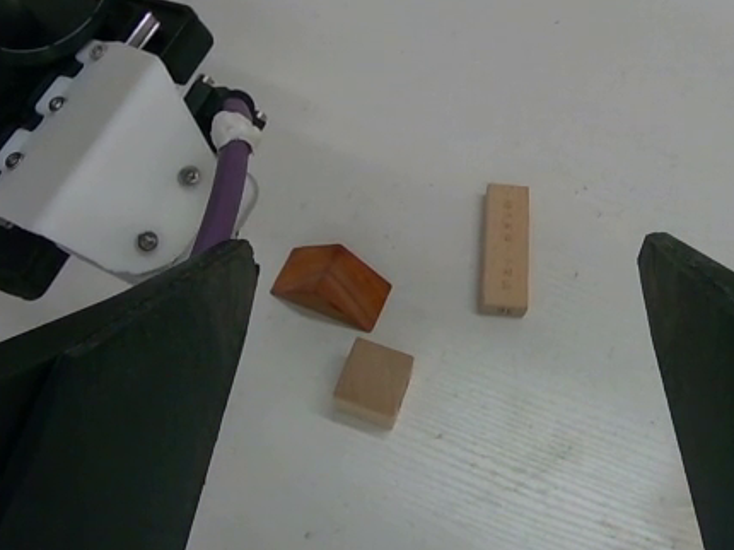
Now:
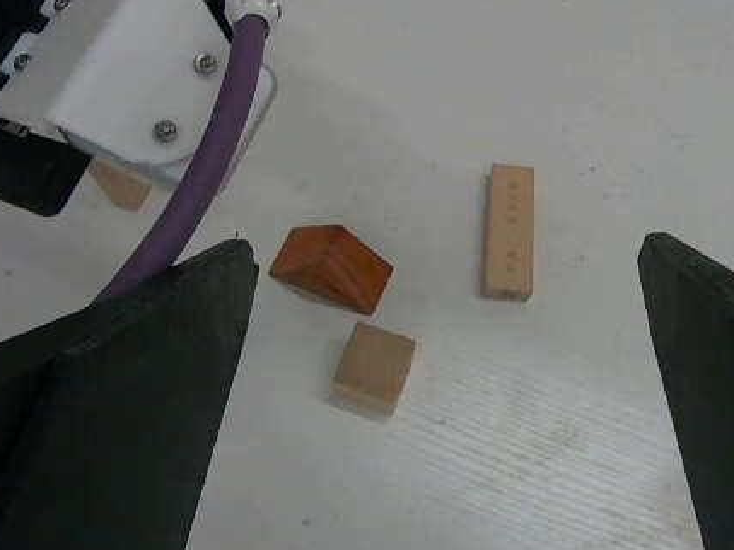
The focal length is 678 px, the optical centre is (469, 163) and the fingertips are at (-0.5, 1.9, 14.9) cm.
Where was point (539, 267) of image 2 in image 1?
[534, 284]
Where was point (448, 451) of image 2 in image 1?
[446, 465]
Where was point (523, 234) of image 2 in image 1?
[518, 252]
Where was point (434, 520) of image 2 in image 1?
[433, 532]
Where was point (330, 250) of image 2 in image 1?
[330, 268]
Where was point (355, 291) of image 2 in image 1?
[355, 308]
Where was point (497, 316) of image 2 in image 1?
[494, 332]
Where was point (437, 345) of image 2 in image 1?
[435, 361]
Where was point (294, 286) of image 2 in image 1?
[295, 304]
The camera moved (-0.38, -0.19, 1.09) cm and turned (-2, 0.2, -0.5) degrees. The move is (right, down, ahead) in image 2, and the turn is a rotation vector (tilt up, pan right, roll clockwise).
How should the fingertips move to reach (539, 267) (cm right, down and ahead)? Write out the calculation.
In image 1: (534, 284)
Lens distortion: small
With the camera's turn undone = (534, 284) rotated by (2, -0.2, 0.5) degrees = (530, 260)
Disparity in x = 530 - 539 = -9 px, too small to triangulate
Depth by eye ≈ 37.0 cm
Right of the camera = (x - centre x) · depth / focal length = (539 - 469) · 37.0 / 678 = 3.8 cm
Down from the camera = (y - centre y) · depth / focal length = (267 - 163) · 37.0 / 678 = 5.7 cm
From the fingertips = (right, down, depth) - fingertips = (3.8, 5.7, 37.0) - (-0.5, 1.9, 14.9) = (4.3, 3.8, 22.1) cm
Would the fingertips close on that exact spot? no
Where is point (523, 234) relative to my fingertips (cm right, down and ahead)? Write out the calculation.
In image 1: (518, 252)
Lens distortion: small
With the camera's turn undone = (518, 252) rotated by (2, -0.2, 0.5) degrees = (515, 228)
Disparity in x = 515 - 523 = -8 px, too small to triangulate
Depth by eye ≈ 36.4 cm
Right of the camera = (x - centre x) · depth / focal length = (523 - 469) · 36.4 / 678 = 2.9 cm
Down from the camera = (y - centre y) · depth / focal length = (234 - 163) · 36.4 / 678 = 3.8 cm
From the fingertips = (right, down, depth) - fingertips = (2.9, 3.8, 36.4) - (-0.5, 1.9, 14.9) = (3.4, 1.9, 21.5) cm
Would the fingertips close on that exact spot? no
